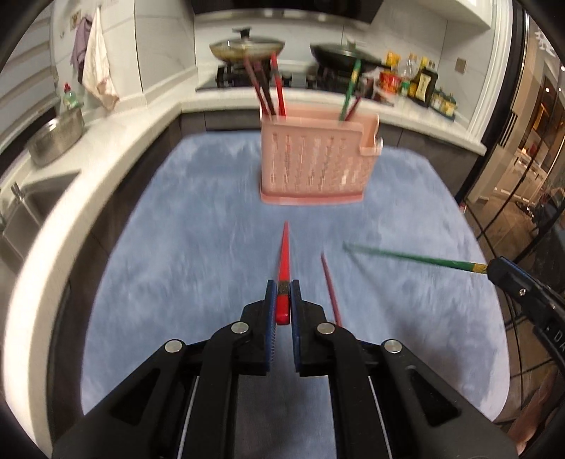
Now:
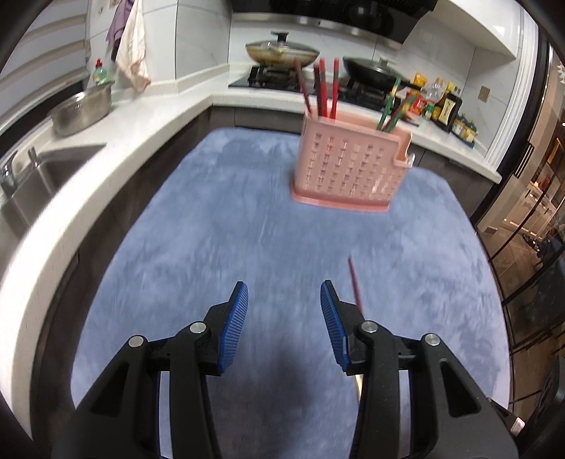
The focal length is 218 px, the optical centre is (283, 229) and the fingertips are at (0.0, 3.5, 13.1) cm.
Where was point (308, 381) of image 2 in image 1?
[287, 381]
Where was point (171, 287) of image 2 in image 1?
[153, 304]
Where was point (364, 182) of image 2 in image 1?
[332, 174]
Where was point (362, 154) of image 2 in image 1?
[324, 149]
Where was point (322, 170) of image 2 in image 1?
[286, 169]
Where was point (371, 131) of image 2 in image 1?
[332, 123]
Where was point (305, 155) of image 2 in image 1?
[266, 157]
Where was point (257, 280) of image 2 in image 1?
[231, 287]
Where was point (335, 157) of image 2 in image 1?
[297, 155]
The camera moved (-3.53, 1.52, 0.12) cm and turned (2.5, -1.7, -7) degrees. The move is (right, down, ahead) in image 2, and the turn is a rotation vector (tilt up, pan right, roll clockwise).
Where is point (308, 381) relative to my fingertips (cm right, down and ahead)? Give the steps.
Same point in image 1: (287, 381)
Lens distortion: too large to triangulate
Estimated depth ≈ 18.4 cm
Right of the camera ≈ 2.6 cm
Down from the camera ≈ 15.7 cm
Offset = (right, down, depth) - fingertips = (2.6, 15.7, 18.4) - (0.0, 3.5, 13.1) = (2.6, 12.2, 5.3) cm
Would the fingertips close on that exact spot? no
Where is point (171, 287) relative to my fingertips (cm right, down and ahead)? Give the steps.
Same point in image 1: (153, 304)
Lens distortion: too large to triangulate
Estimated depth ≈ 23.3 cm
Right of the camera ≈ -13.6 cm
Down from the camera ≈ 7.1 cm
Offset = (right, down, depth) - fingertips = (-13.6, 7.1, 23.3) - (0.0, 3.5, 13.1) = (-13.6, 3.6, 10.2) cm
Would the fingertips close on that exact spot? no
